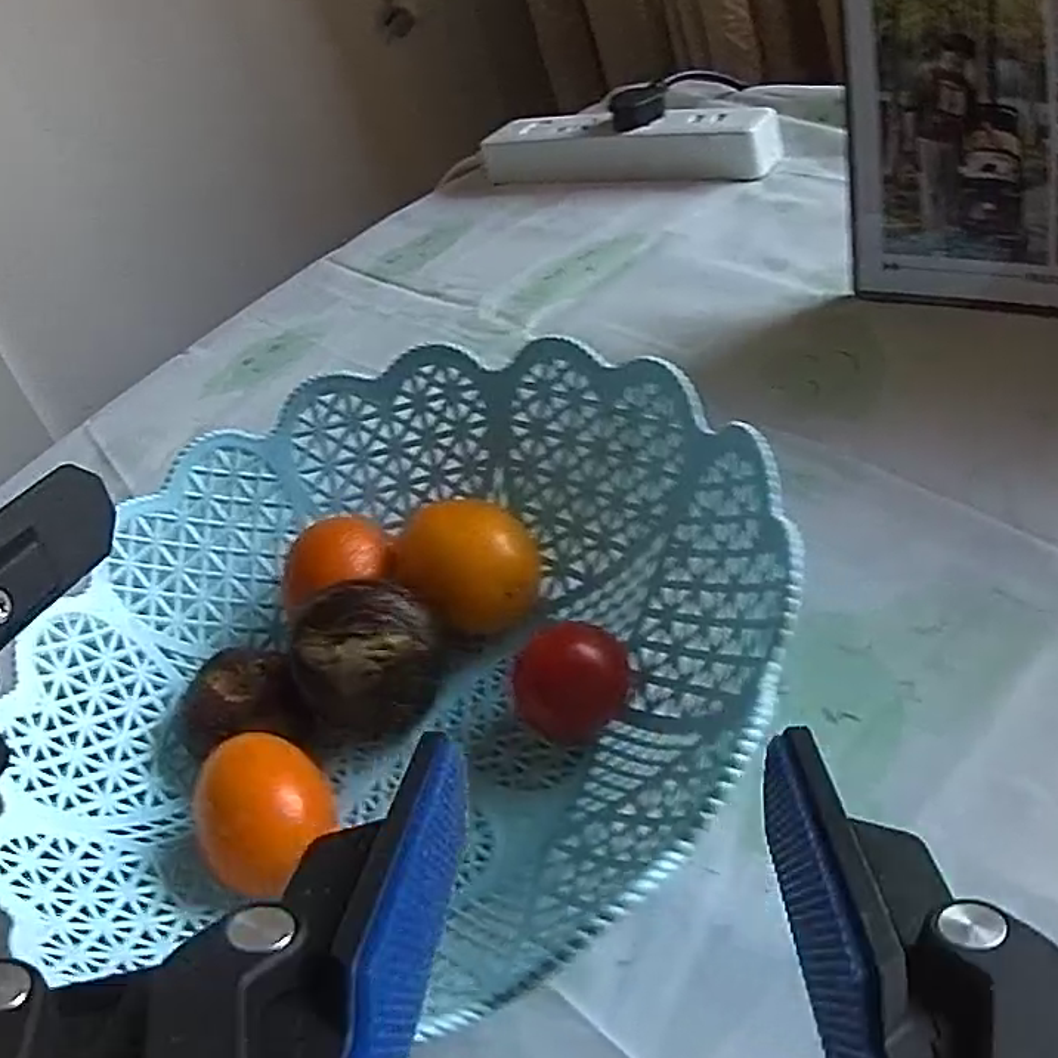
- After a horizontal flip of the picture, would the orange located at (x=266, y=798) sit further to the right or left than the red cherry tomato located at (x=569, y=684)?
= right
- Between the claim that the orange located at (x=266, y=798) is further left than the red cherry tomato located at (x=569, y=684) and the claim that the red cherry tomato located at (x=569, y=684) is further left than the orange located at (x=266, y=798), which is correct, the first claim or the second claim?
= the first claim
